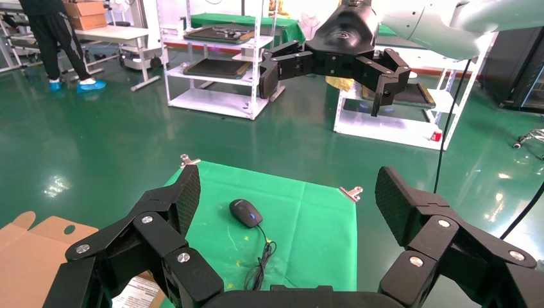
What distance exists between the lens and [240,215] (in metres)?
0.72

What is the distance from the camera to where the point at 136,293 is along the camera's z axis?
0.57m

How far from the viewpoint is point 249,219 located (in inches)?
27.94

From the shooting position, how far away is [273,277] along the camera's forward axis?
60.6 cm
